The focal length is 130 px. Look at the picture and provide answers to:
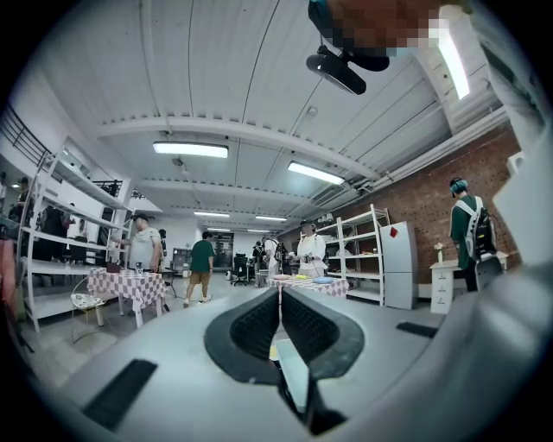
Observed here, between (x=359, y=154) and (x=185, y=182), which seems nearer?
(x=359, y=154)

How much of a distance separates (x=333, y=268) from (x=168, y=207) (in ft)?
21.633

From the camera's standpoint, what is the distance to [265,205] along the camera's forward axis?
471.0 cm

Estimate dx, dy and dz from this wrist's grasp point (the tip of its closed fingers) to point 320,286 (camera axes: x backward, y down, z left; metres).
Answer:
(-1.077, 0.580, -0.404)

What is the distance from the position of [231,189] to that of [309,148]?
7.856 feet

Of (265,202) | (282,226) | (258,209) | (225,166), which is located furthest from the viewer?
(282,226)

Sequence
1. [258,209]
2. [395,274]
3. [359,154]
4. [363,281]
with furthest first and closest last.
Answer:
[258,209], [363,281], [359,154], [395,274]

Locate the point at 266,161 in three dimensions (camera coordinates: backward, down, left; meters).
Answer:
(-2.544, -1.263, 0.249)

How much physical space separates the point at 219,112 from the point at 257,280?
14.204ft

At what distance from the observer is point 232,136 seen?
185.8 cm

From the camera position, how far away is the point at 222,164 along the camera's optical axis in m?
2.529

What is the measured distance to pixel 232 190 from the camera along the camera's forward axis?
346.3 centimetres

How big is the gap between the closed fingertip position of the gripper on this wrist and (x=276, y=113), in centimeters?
210.3

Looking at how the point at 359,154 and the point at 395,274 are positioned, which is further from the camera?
the point at 359,154

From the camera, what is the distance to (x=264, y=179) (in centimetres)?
317.3

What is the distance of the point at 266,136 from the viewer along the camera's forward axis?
1714 millimetres

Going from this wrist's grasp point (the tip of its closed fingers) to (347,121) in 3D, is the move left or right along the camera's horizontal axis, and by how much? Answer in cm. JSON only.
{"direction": "right", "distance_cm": 102.8}

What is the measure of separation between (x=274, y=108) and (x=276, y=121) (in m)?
0.215

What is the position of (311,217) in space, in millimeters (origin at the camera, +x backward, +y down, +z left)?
(-5525, -239, -1423)

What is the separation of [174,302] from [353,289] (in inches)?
167.04

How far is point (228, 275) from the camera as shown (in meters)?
5.133

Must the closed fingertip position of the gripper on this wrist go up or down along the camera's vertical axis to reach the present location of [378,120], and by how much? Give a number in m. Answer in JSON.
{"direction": "up", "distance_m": 1.620}

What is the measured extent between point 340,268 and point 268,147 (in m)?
3.680

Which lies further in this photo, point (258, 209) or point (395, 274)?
point (258, 209)

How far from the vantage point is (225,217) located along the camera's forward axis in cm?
506.3

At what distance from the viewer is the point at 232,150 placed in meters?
2.178

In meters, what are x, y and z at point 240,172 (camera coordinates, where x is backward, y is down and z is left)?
(-2.860, -1.180, 0.884)
